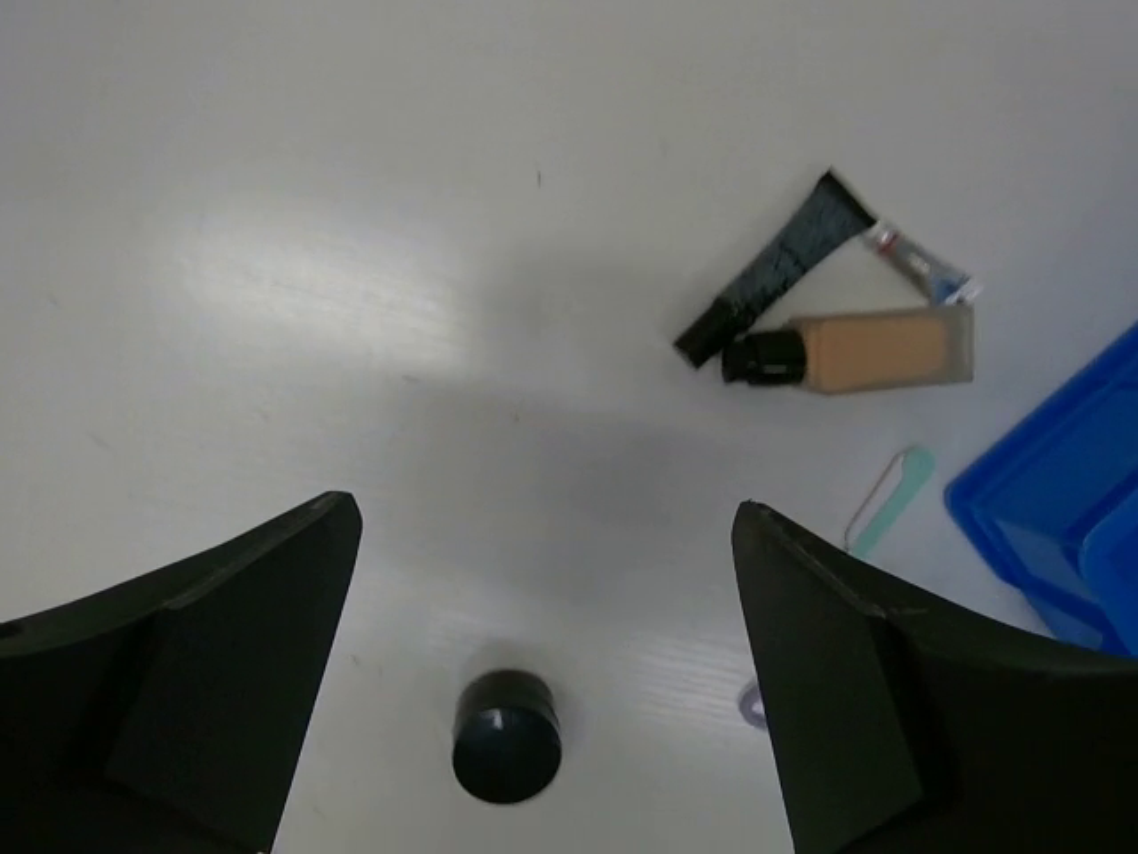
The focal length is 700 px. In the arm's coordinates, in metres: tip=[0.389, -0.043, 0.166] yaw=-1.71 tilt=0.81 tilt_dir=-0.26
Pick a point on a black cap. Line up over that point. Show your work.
Black cap: pixel (765, 356)
Where the gripper would land: (513, 444)
Error right in the picture ≈ 0.098 m
Error up in the picture ≈ 0.037 m
Picture right, in the arm's axes = (cos(yaw), sin(yaw)) = (cos(-1.71), sin(-1.71)) = (-0.139, -0.990)
Picture up, in the arm's axes = (-sin(yaw), cos(yaw)) = (0.990, -0.139)
Move = error right · picture right + error up · picture up = 0.098 · (-0.139, -0.990) + 0.037 · (0.990, -0.139) = (0.023, -0.102) m
Target = tip + move = (0.389, -0.043) + (0.023, -0.102) = (0.412, -0.145) m
Distance to move = √(0.023² + (-0.102)²) = 0.105 m
Already lined up (within 0.02 m)? 0.105 ≥ 0.02, so no
